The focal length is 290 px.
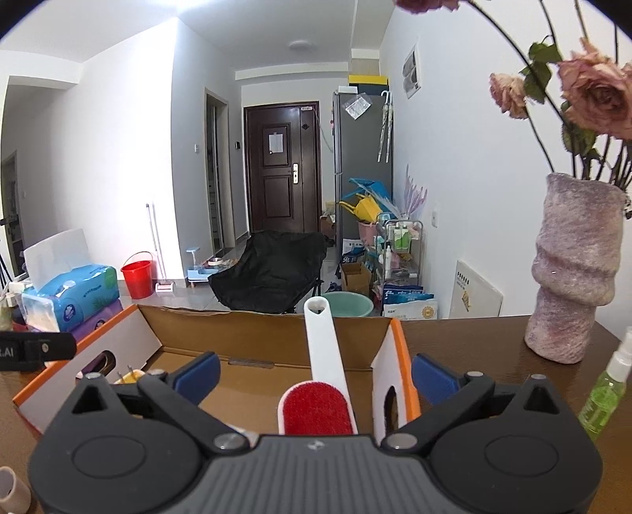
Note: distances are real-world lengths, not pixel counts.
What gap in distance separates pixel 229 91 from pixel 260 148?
3.440ft

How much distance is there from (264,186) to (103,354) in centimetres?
439.6

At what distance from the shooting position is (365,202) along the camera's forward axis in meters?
2.384

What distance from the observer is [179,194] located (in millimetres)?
2407

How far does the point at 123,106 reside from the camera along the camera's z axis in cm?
192.9

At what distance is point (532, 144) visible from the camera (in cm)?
61.3

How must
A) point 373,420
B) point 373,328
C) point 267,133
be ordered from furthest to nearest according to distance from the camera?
1. point 267,133
2. point 373,328
3. point 373,420

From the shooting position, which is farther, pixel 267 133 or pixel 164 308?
pixel 267 133

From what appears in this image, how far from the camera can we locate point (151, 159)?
214.2 centimetres

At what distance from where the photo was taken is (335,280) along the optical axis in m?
2.473

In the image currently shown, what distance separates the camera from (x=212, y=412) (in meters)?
0.259

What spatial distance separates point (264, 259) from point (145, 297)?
1558mm

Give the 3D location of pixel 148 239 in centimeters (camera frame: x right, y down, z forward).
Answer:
(-158.3, -43.0, 241.4)

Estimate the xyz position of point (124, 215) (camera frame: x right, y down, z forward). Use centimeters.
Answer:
(-184.8, -67.3, 232.2)

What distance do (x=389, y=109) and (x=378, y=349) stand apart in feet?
8.917

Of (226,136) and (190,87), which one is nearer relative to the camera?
(190,87)

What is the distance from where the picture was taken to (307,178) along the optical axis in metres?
4.251
